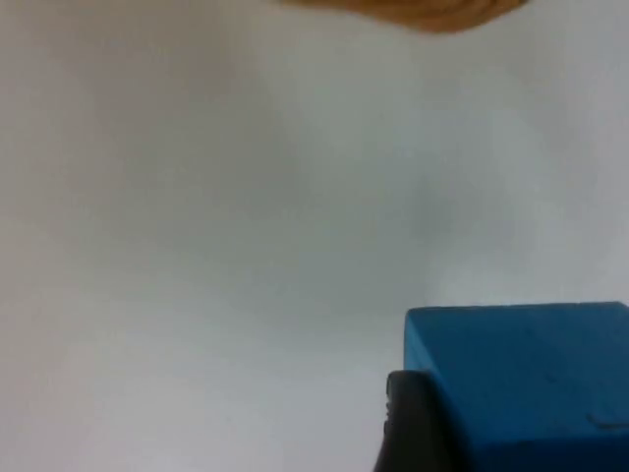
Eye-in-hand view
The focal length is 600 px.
the cube seen at 526,380 distance from viewpoint (inches) ... 4
farther item, pixel 100,108 vs pixel 441,353 ... pixel 100,108
depth of pixel 186,317 (inches) ... 8
pixel 400,96 depth estimate (inches) ... 7
distance from pixel 532,365 to pixel 400,96 (inches) ... 4
